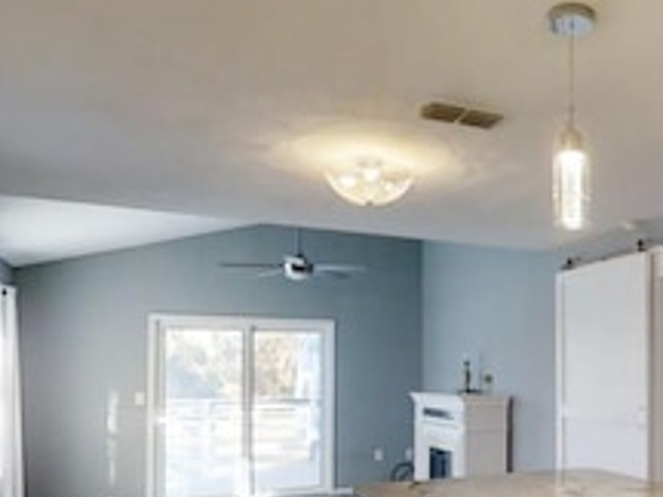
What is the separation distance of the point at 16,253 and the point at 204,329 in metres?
1.82

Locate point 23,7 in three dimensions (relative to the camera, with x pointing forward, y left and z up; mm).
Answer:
(2475, 735, 601)

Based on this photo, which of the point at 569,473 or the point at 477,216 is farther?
the point at 477,216

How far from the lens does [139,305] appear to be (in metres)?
8.83

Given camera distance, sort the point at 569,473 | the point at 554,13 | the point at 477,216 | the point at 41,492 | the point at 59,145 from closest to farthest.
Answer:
1. the point at 554,13
2. the point at 569,473
3. the point at 59,145
4. the point at 477,216
5. the point at 41,492

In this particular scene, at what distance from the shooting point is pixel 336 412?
895cm

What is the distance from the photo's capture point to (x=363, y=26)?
232cm

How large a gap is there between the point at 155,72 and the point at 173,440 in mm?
6437

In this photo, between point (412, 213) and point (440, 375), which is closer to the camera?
point (412, 213)

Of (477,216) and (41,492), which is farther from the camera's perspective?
(41,492)

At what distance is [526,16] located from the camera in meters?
2.14

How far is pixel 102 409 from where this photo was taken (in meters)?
8.61

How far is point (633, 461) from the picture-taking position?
4.50m

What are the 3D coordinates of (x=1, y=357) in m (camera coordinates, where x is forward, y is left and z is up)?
(7.30, 2.48, -0.94)

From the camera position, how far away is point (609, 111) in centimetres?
276

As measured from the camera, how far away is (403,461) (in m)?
8.99

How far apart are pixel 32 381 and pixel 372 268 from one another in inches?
136

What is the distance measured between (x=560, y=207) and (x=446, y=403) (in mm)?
5290

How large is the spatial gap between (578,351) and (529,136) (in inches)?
103

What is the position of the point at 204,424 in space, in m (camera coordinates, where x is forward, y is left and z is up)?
(8.77, 1.23, -1.88)

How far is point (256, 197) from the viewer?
15.1ft

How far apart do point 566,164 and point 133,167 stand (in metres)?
2.48

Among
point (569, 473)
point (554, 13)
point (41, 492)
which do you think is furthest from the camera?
point (41, 492)
